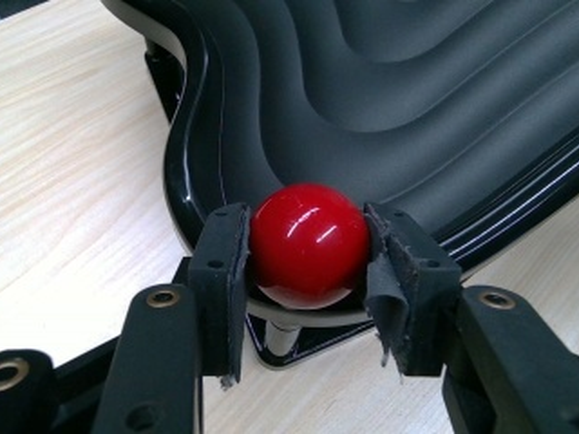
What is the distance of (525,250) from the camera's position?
264 mm

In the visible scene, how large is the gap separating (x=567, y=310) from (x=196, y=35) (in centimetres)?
26.1

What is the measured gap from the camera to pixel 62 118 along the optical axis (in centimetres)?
28.9

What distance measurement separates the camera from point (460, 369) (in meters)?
0.070

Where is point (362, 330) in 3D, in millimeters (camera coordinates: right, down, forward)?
(41, 63, 222)

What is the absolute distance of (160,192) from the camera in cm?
26.3

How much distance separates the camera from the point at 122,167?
0.890ft

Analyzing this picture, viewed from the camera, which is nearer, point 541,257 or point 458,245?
point 458,245

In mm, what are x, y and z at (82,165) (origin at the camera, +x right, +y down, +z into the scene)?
(-147, -37, 270)

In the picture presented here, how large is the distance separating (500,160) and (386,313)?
0.326 feet

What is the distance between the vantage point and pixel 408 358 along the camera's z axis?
79 mm

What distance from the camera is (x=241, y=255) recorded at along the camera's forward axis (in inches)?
3.39

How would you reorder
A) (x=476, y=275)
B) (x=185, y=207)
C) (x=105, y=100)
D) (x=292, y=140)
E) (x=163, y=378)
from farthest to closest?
(x=105, y=100) → (x=476, y=275) → (x=292, y=140) → (x=185, y=207) → (x=163, y=378)

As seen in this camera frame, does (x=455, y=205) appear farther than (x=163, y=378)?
Yes

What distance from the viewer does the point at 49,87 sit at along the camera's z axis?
303mm

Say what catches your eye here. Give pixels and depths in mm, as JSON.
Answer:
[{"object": "red ball", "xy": [308, 243], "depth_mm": 90}]

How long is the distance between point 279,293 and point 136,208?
0.631 feet

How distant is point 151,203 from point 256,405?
143 millimetres
